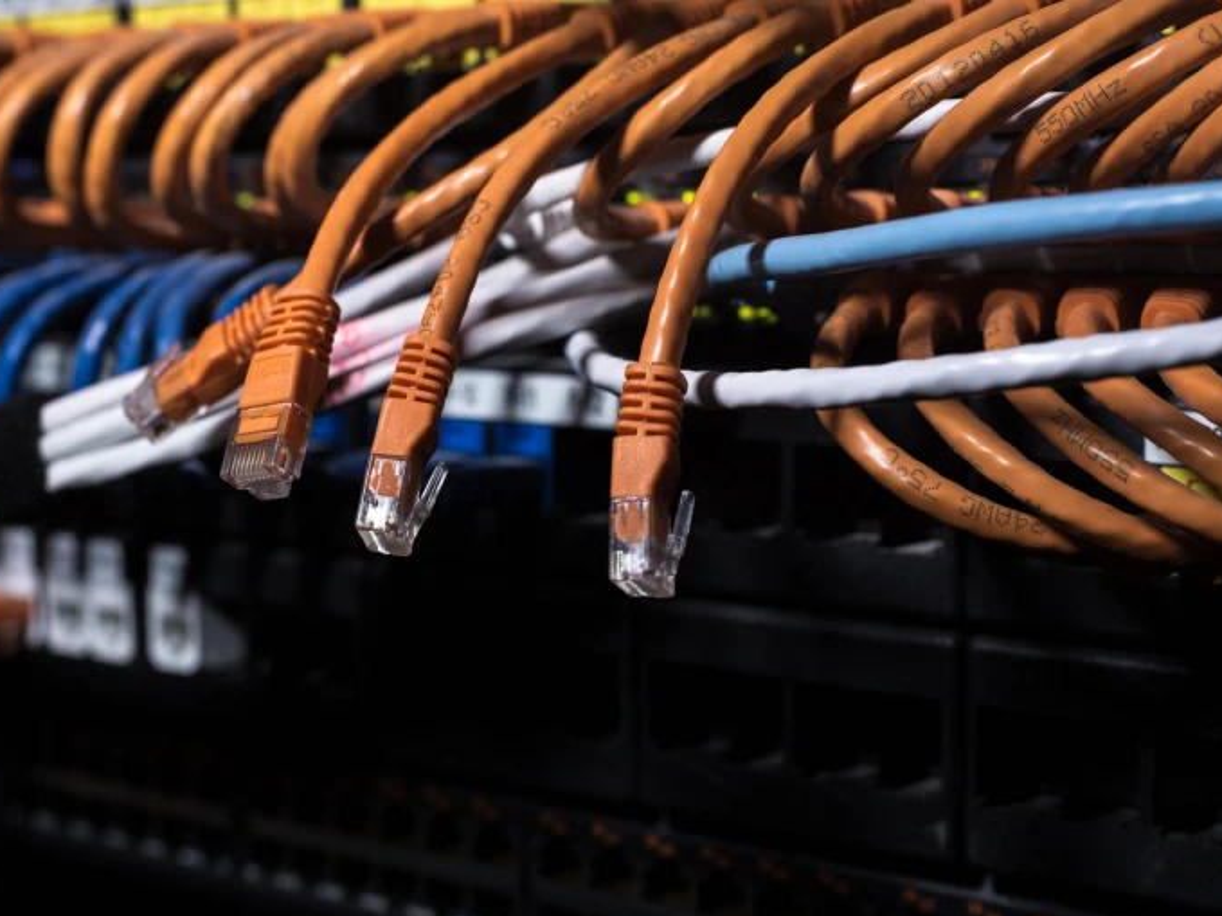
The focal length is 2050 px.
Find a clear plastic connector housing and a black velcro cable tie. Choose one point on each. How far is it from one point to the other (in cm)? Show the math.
Clear plastic connector housing: at (646, 546), depth ≈ 33.1 cm
Black velcro cable tie: at (8, 459), depth ≈ 42.0 cm
Difference across the image ≈ 13.1 cm
Depth difference = 42.0 - 33.1 = 8.9 cm
Straight-line distance = √(difference across the image² + depth difference²) = √(13.1² + 8.9²) = 15.8 cm
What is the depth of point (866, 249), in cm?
34.4
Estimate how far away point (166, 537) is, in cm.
47.5
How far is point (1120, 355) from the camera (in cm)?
32.1
